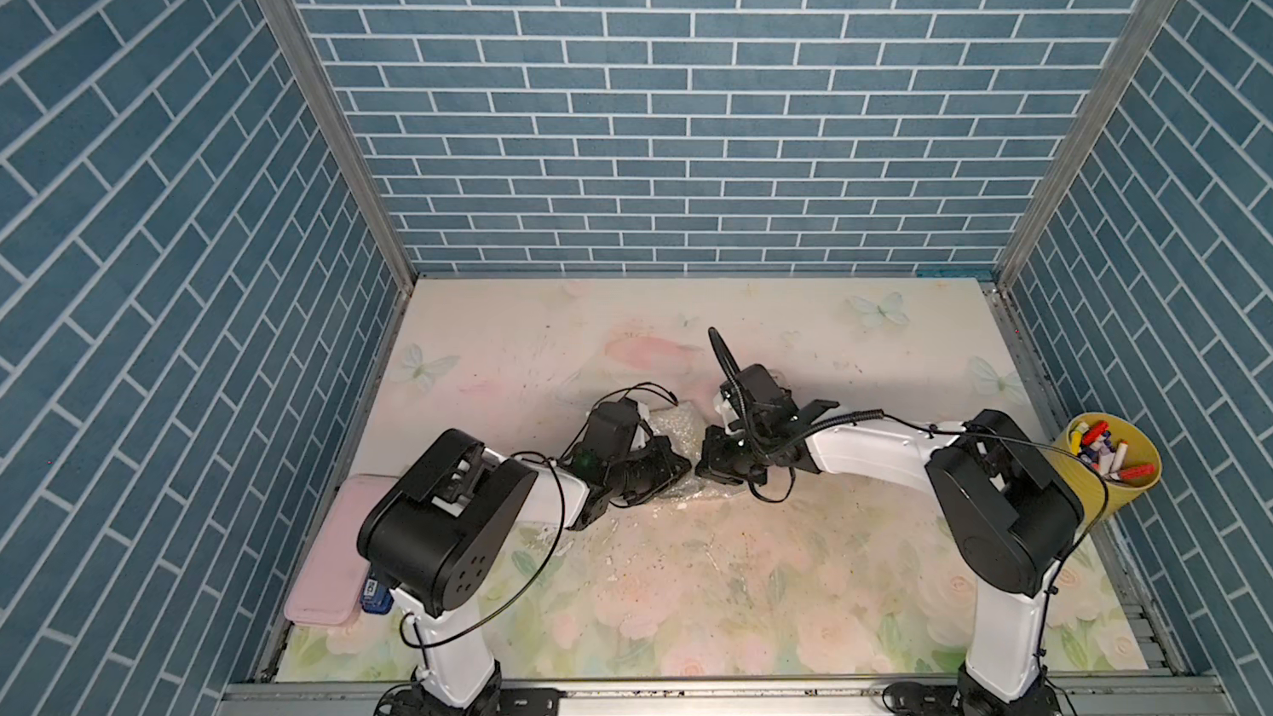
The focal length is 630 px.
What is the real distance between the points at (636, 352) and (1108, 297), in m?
0.77
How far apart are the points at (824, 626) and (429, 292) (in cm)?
90.9
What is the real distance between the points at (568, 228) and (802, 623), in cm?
77.9
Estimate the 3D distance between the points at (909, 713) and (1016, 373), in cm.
60.4
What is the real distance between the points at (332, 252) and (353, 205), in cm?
10.9
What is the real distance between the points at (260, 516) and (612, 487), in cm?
48.0
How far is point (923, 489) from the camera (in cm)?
56.8
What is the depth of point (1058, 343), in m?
1.11
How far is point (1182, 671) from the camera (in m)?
0.84
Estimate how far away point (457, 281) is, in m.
1.25
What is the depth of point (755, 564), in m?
0.88
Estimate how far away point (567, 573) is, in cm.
87.3
